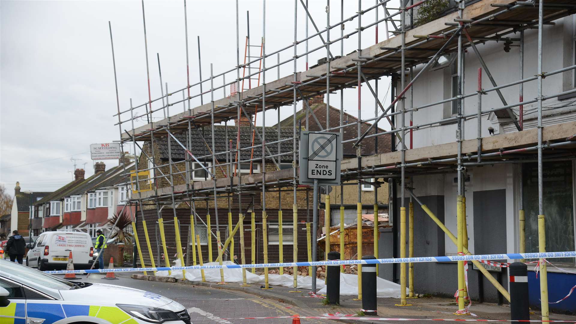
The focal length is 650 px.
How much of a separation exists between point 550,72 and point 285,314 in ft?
18.5

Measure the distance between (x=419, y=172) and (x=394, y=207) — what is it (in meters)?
2.33

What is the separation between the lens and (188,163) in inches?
817

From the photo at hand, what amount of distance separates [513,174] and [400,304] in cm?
314

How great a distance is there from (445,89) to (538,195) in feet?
11.5

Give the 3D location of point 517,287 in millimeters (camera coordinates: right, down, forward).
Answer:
(2923, 1606, 8305)

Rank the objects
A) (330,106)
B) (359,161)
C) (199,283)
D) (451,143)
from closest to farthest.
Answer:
1. (451,143)
2. (359,161)
3. (199,283)
4. (330,106)

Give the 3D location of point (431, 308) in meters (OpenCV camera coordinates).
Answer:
(2.52, 2.57, 11.43)

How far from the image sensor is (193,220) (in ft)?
67.9

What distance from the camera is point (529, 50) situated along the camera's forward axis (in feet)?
38.3

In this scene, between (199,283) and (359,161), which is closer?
(359,161)

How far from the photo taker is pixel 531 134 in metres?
9.40

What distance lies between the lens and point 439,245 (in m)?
13.8

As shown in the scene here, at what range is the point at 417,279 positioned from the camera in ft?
46.8

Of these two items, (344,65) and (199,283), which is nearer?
(344,65)

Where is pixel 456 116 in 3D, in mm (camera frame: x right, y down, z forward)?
(2797, -748, 10789)

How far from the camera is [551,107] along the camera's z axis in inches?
432

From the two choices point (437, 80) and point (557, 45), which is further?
point (437, 80)

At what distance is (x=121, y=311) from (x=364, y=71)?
30.2ft

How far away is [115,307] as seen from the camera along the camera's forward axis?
646 centimetres

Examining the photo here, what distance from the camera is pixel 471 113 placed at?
13250 millimetres

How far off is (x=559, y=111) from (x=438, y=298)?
15.1 feet

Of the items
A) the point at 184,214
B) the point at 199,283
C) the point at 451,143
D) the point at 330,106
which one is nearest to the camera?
the point at 451,143
